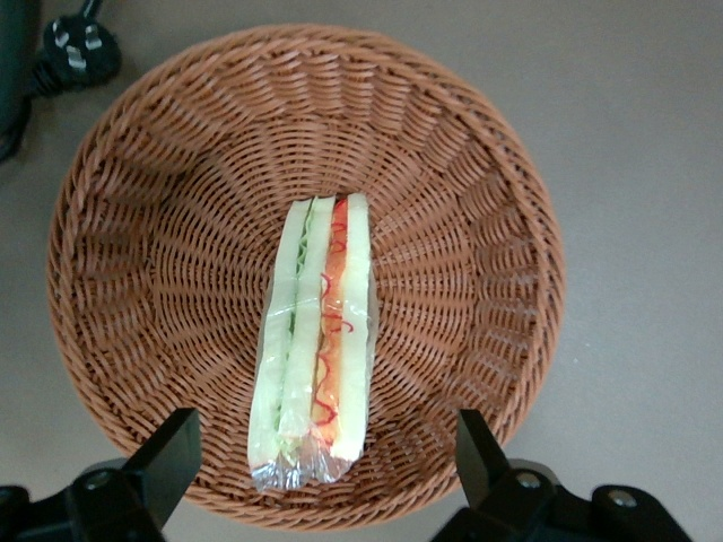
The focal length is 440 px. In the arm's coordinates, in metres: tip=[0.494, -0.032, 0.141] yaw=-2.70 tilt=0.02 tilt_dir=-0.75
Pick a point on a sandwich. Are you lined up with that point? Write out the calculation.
Sandwich: at (315, 359)
Spot straight below the gripper: (337, 386)
Offset right in the picture ≈ -0.010 m
Offset up in the picture ≈ 0.010 m
Picture right, in the arm's axes = (cos(yaw), sin(yaw)) = (cos(-2.70), sin(-2.70)) = (-0.904, -0.427)
Picture up, in the arm's axes = (-sin(yaw), cos(yaw)) = (0.427, -0.904)
Move = offset right * picture right + offset up * picture up = -0.010 * (-0.904, -0.427) + 0.010 * (0.427, -0.904) = (0.013, -0.005) m
Target = tip + move = (0.494, -0.032) + (0.013, -0.005) = (0.507, -0.037) m
Distance to move = sqrt(0.013^2 + (-0.005)^2) = 0.014 m
Lined up (within 0.02 m)? 0.014 < 0.02, so yes
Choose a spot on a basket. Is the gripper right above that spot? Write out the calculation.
Basket: at (134, 226)
Spot straight below the gripper: (337, 386)
Offset right in the picture ≈ -0.130 m
Offset up in the picture ≈ 0.068 m
Picture right, in the arm's axes = (cos(yaw), sin(yaw)) = (cos(-2.70), sin(-2.70)) = (-0.904, -0.427)
Picture up, in the arm's axes = (-sin(yaw), cos(yaw)) = (0.427, -0.904)
Move = offset right * picture right + offset up * picture up = -0.130 * (-0.904, -0.427) + 0.068 * (0.427, -0.904) = (0.147, -0.006) m
Target = tip + move = (0.494, -0.032) + (0.147, -0.006) = (0.641, -0.038) m
Distance to move = sqrt(0.147^2 + (-0.006)^2) = 0.147 m
Lined up (within 0.02 m)? 0.147 >= 0.02, so no
